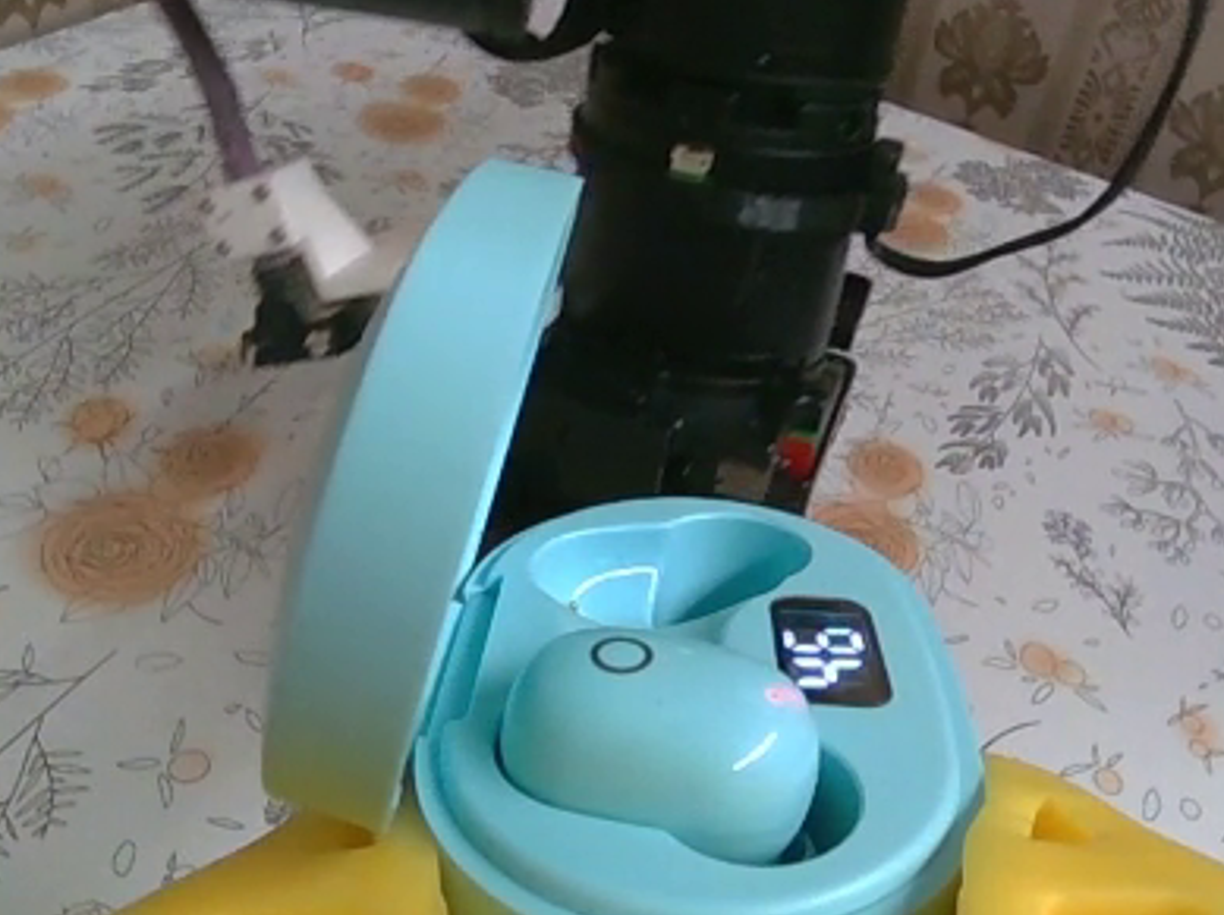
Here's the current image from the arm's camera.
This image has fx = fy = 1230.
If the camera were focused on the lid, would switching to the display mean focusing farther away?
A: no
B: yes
B

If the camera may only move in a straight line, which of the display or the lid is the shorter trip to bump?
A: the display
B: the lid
B

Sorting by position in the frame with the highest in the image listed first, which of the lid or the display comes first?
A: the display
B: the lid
B

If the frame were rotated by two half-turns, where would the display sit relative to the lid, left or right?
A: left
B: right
B

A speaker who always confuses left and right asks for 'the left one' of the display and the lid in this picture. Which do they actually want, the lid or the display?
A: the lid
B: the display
B

